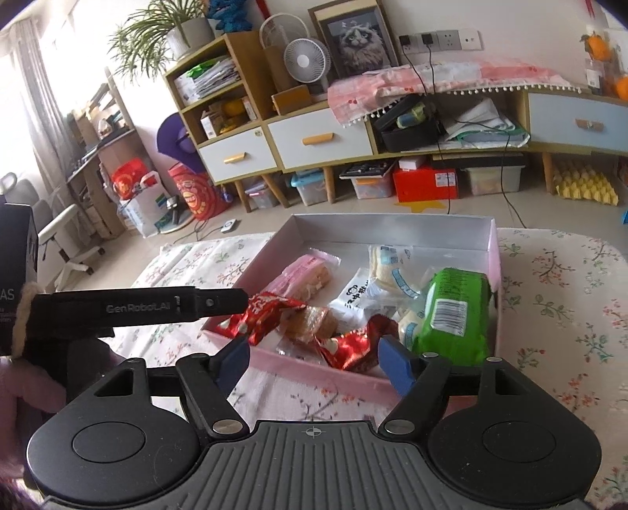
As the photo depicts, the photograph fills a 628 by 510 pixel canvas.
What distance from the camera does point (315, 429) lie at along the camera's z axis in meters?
0.06

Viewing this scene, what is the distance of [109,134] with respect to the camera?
1474 mm

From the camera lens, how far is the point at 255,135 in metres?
1.03

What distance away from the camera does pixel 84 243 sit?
2.00m

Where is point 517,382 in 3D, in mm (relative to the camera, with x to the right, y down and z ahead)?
(59, 33, 66)

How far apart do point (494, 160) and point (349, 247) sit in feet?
2.48

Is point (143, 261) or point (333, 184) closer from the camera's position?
point (333, 184)

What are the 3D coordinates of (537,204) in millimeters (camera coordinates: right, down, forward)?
(751, -224, 761)

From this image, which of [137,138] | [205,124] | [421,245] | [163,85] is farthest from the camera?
[137,138]

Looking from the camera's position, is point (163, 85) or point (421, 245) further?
point (163, 85)

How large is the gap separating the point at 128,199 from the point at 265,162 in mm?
1014

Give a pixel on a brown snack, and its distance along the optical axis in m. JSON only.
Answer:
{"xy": [310, 322], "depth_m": 0.253}

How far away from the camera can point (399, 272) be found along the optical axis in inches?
9.52

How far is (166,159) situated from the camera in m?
1.58

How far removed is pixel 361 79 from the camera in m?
0.83

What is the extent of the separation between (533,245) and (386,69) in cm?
86.4

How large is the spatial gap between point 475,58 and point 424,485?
1.24 meters

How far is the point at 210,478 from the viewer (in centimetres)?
4.0
